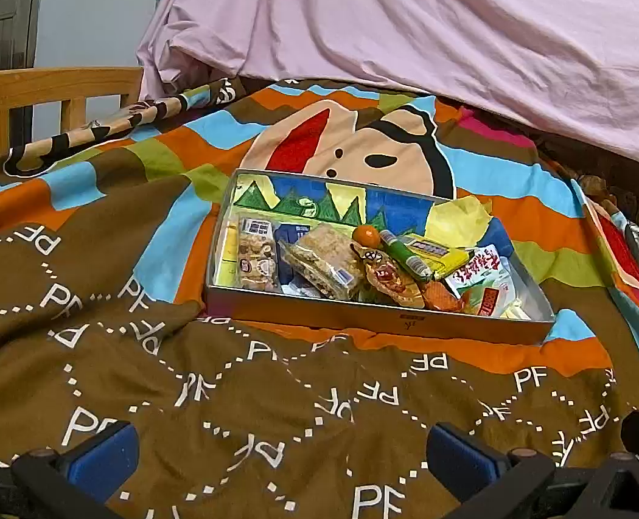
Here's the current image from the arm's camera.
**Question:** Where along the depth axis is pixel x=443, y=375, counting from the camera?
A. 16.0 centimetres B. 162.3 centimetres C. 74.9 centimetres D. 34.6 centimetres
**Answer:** D

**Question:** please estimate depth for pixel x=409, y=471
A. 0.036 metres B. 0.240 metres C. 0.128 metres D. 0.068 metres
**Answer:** B

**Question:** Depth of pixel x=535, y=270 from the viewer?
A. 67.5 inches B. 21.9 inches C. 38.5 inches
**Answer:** B

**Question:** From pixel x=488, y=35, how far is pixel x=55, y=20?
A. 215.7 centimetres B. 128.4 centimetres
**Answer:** B

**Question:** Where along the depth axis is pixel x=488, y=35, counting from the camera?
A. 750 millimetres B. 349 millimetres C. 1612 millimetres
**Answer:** A

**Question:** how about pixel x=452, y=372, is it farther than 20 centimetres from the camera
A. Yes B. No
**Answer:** A

